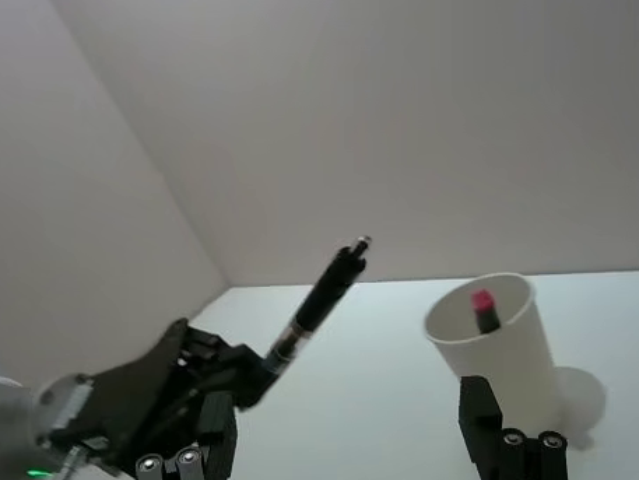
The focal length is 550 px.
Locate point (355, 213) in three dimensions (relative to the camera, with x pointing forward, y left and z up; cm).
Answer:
(77.7, -5.1, 3.8)

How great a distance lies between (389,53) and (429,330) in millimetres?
314

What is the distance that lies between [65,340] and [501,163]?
2.415ft

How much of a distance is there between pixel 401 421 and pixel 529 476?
392 millimetres

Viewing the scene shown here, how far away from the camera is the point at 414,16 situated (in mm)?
537

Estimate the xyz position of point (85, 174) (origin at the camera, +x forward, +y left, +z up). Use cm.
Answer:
(93.7, 39.4, 11.1)

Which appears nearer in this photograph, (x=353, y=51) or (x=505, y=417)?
(x=505, y=417)

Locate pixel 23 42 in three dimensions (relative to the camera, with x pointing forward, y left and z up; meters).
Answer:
(0.882, 0.473, 0.315)

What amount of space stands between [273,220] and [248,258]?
0.447 ft

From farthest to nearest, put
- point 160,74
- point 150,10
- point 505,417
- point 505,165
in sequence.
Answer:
point 160,74, point 150,10, point 505,165, point 505,417

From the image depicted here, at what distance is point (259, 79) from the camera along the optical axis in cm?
73.3

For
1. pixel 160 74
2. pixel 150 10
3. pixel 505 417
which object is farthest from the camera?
pixel 160 74

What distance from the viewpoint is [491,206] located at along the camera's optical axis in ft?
2.028

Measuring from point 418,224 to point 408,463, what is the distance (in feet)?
1.055

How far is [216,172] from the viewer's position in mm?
928

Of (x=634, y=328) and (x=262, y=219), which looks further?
(x=262, y=219)

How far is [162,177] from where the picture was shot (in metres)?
1.023

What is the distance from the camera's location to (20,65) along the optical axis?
880 mm

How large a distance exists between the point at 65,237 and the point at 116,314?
0.158 meters

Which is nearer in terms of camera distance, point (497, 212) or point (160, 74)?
point (497, 212)

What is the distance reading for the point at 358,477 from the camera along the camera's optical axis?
1.627 feet

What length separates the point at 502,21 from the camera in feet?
1.590

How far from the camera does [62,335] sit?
0.906 m
